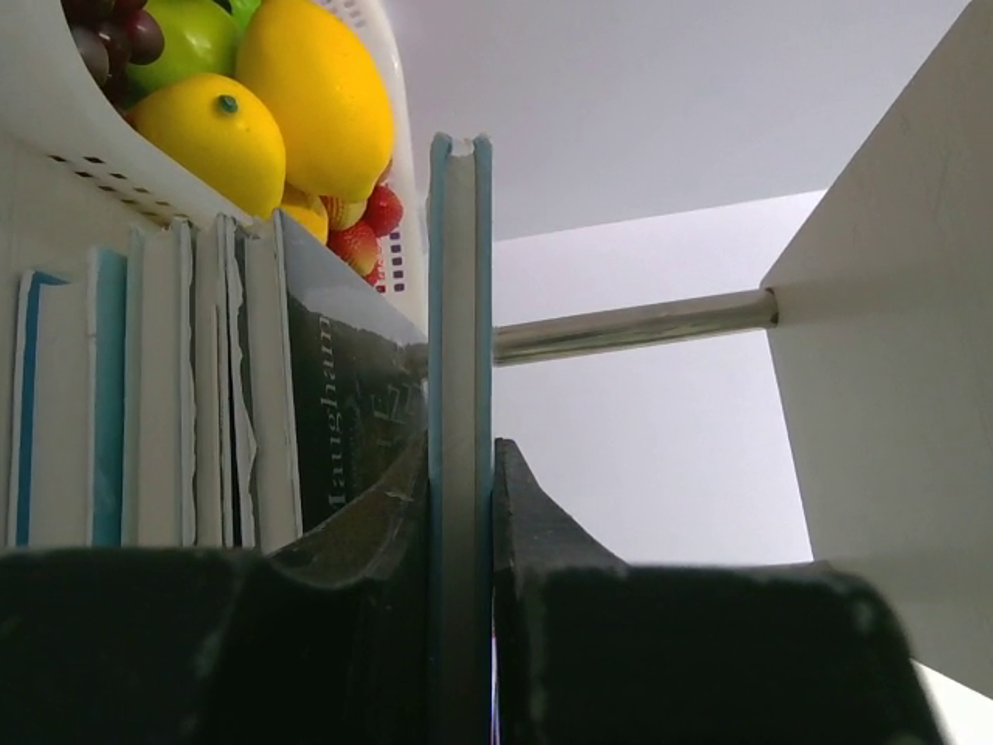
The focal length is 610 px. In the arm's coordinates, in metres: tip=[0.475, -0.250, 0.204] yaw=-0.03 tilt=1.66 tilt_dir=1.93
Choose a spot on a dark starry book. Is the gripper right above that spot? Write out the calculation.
Dark starry book: at (357, 349)
Going straight down, the gripper lands at: (212, 494)
Gap right in the image ≈ -0.010 m (as if seen from straight overhead; perspective puts the point's pixel right of the landing spot)
Gap up in the image ≈ 0.055 m
Image right, in the arm's axes = (cos(yaw), sin(yaw)) = (cos(-0.03), sin(-0.03)) = (1.000, -0.030)
Image up, in the arm's axes = (-sin(yaw), cos(yaw)) = (0.030, 1.000)
Move = gap right × image right + gap up × image up = -0.010 × (1.000, -0.030) + 0.055 × (0.030, 1.000) = (-0.008, 0.055) m
New position = tip + move = (0.475, -0.250) + (-0.008, 0.055) = (0.467, -0.195) m
Length of the move = √((-0.008)² + 0.055²) = 0.056 m
Lined up (within 0.02 m)? 0.056 ≥ 0.02, so no
